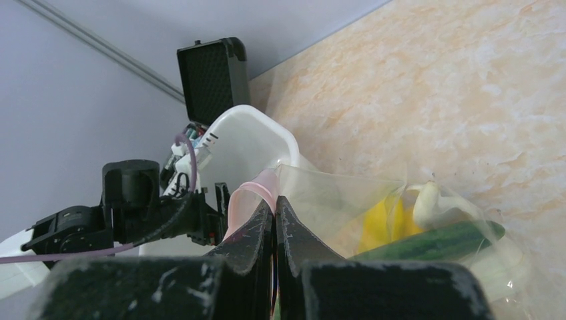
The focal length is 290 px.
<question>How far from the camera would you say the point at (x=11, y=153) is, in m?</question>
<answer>roughly 0.658 m</answer>
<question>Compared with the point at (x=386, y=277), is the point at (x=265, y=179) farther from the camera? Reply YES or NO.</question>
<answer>YES</answer>
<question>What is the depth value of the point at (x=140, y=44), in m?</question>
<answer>roughly 0.837 m</answer>
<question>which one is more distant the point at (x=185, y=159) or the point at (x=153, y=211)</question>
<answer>the point at (x=185, y=159)</answer>
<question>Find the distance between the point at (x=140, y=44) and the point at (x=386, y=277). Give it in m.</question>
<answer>roughly 0.980 m</answer>
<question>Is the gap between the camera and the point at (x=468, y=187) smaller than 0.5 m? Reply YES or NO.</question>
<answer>YES</answer>
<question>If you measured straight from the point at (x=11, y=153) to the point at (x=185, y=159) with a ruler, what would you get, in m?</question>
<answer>roughly 0.509 m</answer>
